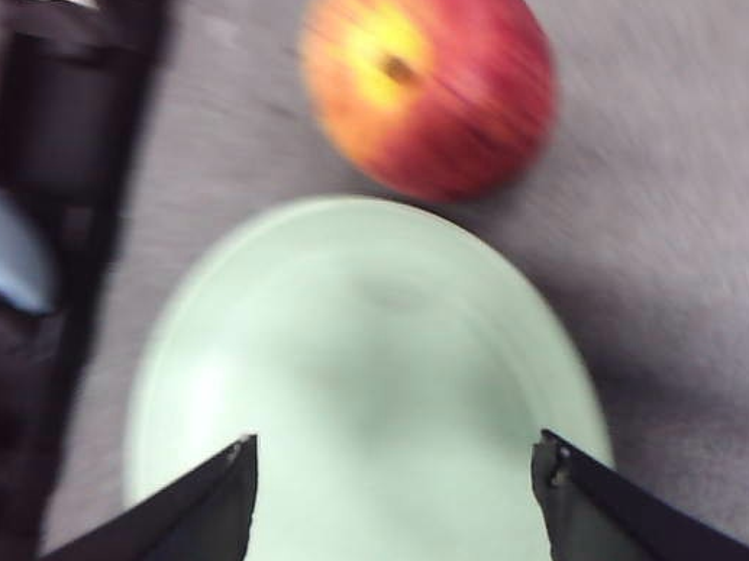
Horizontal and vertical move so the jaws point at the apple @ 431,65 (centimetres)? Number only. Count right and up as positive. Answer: [0.9, 7.4]
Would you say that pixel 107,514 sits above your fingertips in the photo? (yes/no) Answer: no
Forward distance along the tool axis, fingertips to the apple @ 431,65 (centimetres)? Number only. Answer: 7.6
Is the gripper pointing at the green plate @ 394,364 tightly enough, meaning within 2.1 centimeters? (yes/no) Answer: no
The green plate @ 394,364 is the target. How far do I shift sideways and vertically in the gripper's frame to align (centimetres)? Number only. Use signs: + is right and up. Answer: [-0.1, -3.1]
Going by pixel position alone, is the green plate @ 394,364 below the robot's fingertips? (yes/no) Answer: no
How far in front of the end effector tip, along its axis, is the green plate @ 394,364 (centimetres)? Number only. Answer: 11.3
